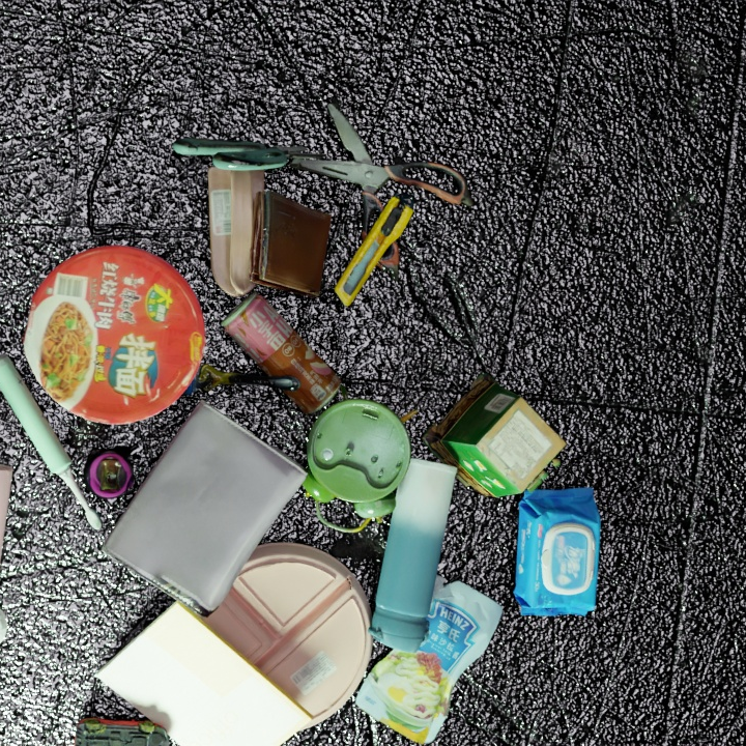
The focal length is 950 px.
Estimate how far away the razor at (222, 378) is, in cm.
107.3
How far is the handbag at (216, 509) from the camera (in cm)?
104.8
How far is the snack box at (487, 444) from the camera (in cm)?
110.1
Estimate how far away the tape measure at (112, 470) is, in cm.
106.3
